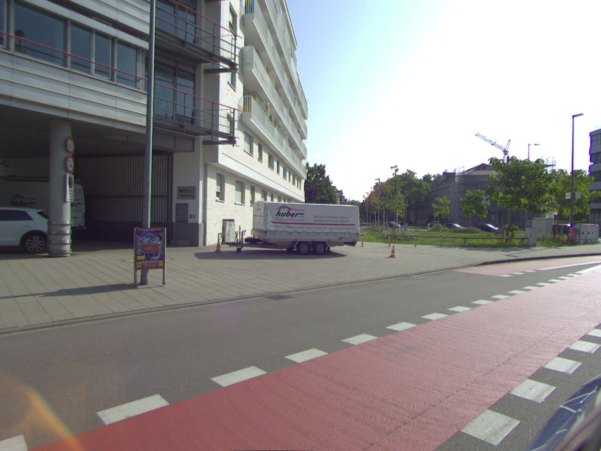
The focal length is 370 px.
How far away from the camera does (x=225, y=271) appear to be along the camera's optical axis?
34.1 ft

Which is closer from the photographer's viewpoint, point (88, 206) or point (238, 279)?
point (238, 279)

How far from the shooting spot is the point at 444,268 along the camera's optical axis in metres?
13.4

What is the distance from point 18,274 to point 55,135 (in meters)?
5.09

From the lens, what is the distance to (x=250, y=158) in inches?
934

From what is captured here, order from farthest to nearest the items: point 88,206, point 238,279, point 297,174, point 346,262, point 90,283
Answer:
1. point 297,174
2. point 88,206
3. point 346,262
4. point 238,279
5. point 90,283

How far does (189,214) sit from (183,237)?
112 centimetres

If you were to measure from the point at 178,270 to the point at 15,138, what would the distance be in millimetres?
10466

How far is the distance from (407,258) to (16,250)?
48.5ft

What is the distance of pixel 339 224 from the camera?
51.6 ft

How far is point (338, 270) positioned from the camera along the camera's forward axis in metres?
11.8

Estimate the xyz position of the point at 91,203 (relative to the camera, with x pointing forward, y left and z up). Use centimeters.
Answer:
(1834, 1071, 106)

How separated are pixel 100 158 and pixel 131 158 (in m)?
1.79

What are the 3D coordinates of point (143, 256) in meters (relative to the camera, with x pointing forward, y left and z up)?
(8.00, 3.48, -0.67)

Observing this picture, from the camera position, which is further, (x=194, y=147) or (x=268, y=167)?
(x=268, y=167)

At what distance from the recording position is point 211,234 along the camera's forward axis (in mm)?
18168

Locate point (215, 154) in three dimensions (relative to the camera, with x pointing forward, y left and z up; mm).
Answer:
(17392, 4044, 3232)

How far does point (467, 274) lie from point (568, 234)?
25.7 meters

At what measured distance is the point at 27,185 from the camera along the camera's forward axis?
50.4 feet

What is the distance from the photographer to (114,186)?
1808 centimetres

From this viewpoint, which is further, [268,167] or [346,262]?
[268,167]

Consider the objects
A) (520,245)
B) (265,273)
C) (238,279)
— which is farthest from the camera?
(520,245)

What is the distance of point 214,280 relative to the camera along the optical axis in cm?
912
